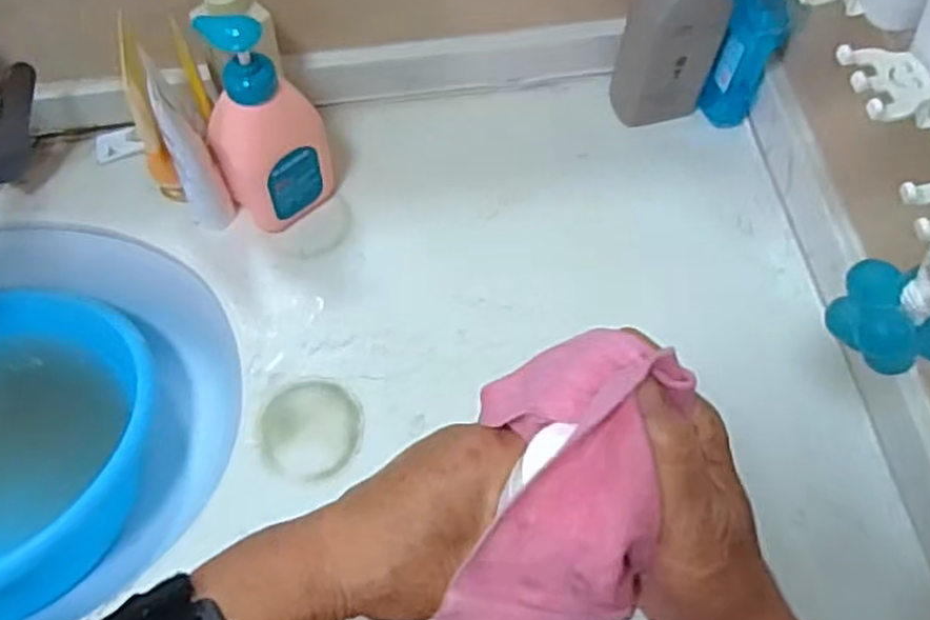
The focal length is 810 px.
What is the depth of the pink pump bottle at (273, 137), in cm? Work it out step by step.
Endpoints: (196, 14), (291, 226)
Actual span ≈ 17.6 cm
Span in the image = √((291 - 196)² + (226 - 14)²) = 232 px
Depth = focal length × actual span / span in the image = 810 × 17.6 / 232 = 61.4 cm
